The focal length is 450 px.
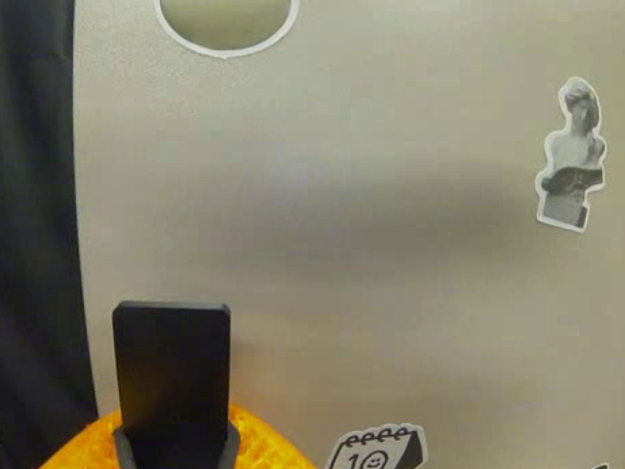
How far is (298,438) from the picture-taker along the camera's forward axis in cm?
14.1

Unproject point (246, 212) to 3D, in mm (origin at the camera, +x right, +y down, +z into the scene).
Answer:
(-19, -7, 122)

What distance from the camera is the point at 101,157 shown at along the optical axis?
0.365 feet

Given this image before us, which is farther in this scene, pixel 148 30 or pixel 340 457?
pixel 340 457

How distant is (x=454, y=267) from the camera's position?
136 mm

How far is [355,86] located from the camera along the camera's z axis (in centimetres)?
12.0

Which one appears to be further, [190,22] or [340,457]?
[340,457]

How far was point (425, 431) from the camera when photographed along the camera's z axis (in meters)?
0.15

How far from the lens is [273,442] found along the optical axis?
105mm

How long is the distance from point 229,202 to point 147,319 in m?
0.04

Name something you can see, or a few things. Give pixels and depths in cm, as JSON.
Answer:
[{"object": "pale cabinet door", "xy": [395, 204], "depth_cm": 12.8}, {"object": "black door handle", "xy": [172, 380], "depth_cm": 9.6}]

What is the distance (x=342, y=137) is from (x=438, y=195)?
0.118 feet

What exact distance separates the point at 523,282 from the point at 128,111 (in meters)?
0.14

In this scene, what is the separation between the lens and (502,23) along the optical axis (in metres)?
0.12

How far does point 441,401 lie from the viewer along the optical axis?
14.7cm

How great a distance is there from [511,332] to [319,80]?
0.383ft

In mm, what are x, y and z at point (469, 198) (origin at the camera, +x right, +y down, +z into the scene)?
(51, -12, 132)
